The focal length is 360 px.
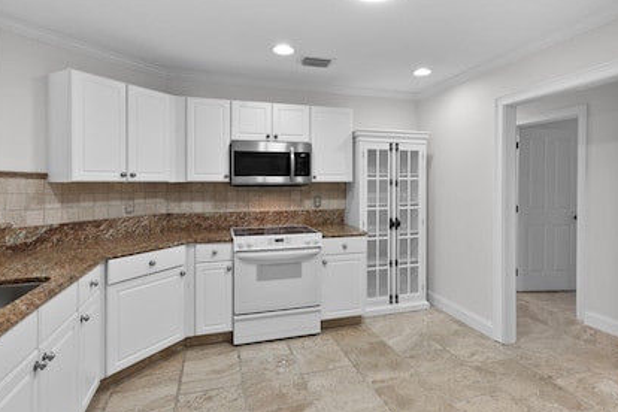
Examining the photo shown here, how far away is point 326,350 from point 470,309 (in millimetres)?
1469

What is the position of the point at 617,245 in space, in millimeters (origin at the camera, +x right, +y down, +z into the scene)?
(2754, 344, 3100)

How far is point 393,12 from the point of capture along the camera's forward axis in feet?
7.13

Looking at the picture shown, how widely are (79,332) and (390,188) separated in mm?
2895

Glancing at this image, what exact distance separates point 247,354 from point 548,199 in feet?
12.8

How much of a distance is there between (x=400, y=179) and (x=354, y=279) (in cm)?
119

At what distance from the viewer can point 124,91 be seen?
2835 mm

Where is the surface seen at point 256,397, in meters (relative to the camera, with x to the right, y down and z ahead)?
(-0.33, 1.21, 2.38)

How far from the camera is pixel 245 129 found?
3.44 meters

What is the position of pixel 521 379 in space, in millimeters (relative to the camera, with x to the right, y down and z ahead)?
(1477, 1191, 2482)

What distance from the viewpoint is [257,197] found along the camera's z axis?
3.80 meters

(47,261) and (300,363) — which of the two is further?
(300,363)

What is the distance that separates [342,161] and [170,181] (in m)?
1.66

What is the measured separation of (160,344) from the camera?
281 cm

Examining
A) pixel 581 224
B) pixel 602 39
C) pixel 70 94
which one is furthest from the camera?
pixel 581 224

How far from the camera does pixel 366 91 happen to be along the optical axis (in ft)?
13.3

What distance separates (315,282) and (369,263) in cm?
80

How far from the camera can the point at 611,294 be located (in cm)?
319

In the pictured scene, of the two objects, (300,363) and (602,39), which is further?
(300,363)

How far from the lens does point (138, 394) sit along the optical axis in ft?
8.04

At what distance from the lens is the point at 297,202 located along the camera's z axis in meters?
3.92

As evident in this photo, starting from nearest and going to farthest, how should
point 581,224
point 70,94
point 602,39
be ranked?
point 602,39
point 70,94
point 581,224

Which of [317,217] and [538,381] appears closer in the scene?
[538,381]
